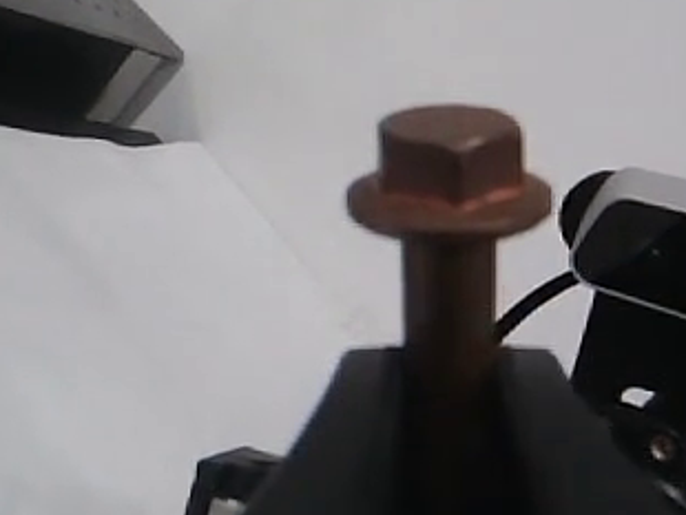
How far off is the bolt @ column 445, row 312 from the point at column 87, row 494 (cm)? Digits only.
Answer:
41.9
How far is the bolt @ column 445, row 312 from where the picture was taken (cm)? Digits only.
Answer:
10.2
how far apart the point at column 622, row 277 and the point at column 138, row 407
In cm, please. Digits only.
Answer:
40.2
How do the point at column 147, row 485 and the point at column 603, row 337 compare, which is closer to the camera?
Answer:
point at column 603, row 337
